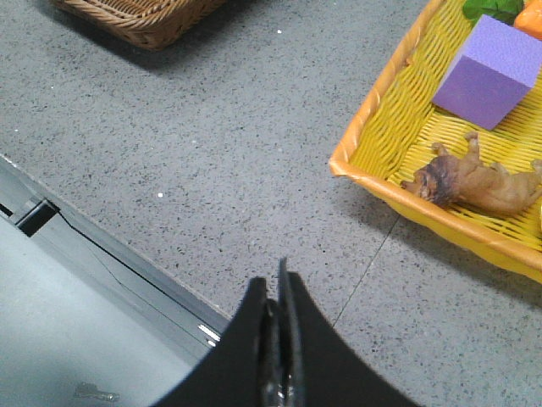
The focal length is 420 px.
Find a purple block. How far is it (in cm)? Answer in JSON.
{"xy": [494, 69], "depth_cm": 33.2}
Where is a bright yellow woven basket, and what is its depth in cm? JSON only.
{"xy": [392, 131], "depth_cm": 34.0}
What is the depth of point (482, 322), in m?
0.294
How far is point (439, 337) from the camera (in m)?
0.289
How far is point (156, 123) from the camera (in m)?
0.399
